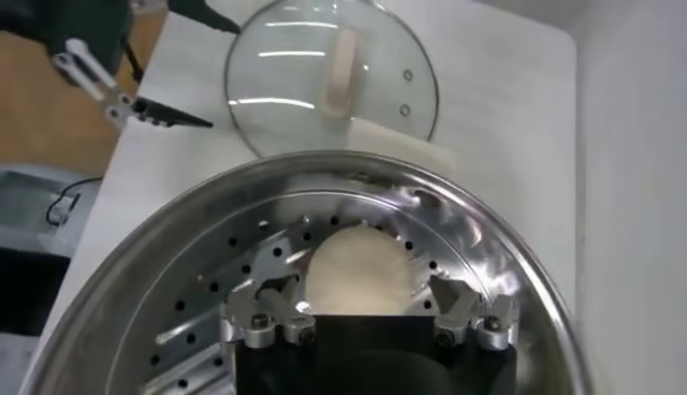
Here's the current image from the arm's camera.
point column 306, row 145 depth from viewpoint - 17.3 in
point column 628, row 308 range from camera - 15.6 in
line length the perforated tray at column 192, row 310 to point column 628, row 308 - 17.9 in
